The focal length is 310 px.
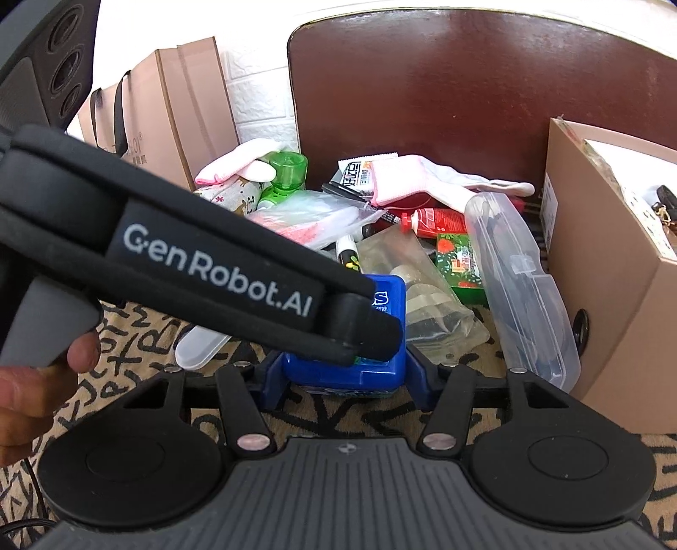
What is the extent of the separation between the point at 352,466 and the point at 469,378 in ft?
0.163

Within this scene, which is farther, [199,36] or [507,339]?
[199,36]

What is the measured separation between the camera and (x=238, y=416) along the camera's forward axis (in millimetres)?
65

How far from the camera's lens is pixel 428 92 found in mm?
305

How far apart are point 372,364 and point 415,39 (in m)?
0.342

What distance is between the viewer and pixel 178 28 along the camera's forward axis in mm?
362

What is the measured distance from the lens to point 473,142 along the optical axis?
316 mm

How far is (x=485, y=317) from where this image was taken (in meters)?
0.213

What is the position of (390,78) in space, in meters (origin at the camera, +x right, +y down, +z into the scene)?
(0.049, -0.227, 0.313)

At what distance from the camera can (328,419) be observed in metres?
0.161

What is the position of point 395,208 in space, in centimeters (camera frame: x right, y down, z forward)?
(4.3, -6.1, 28.6)

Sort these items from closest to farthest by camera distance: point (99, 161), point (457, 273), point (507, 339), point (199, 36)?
point (99, 161) < point (507, 339) < point (457, 273) < point (199, 36)

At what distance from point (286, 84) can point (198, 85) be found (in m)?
0.127

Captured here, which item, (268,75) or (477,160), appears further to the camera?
(268,75)

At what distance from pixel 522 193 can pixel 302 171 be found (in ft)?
0.789

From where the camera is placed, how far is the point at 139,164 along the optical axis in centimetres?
38.7

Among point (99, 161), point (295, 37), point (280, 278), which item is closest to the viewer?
point (99, 161)

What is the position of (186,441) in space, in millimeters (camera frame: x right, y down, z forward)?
(-33, 34, 52)

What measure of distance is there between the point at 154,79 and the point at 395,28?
0.303 metres

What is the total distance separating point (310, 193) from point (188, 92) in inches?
9.33

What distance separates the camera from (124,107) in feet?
1.098

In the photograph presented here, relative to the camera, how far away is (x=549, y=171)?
259mm
